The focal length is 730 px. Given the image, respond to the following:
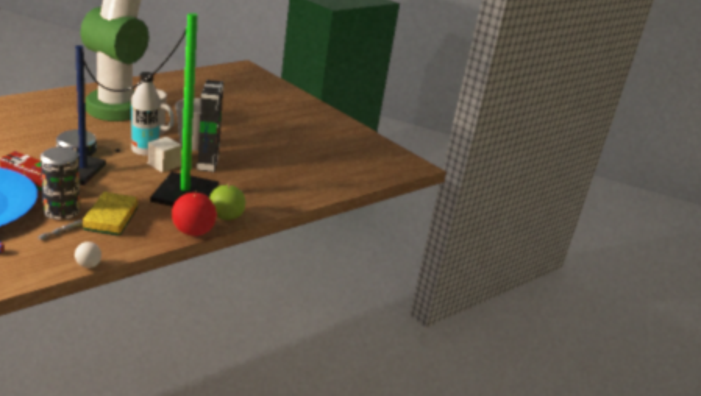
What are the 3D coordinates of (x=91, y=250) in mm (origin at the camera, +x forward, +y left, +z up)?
(1136, 421, -86)

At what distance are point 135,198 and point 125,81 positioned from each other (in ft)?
1.471

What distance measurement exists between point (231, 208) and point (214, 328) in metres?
1.291

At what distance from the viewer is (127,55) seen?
5.248 ft

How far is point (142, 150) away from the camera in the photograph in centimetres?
152.6

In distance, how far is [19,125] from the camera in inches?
61.79

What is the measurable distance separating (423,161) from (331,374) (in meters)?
0.995

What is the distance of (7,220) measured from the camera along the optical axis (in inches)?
47.34

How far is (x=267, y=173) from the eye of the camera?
153.8 cm

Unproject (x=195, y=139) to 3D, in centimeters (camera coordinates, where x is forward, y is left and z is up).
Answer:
(156.8, 34.1, 13.0)

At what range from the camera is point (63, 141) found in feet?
4.787

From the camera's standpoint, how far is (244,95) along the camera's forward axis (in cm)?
190.4

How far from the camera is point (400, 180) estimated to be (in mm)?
1601

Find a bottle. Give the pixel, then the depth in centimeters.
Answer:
[145,114], 148.6 centimeters

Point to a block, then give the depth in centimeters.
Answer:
(164,155), 146.1 centimeters

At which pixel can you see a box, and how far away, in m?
(209, 125), 1.456 m
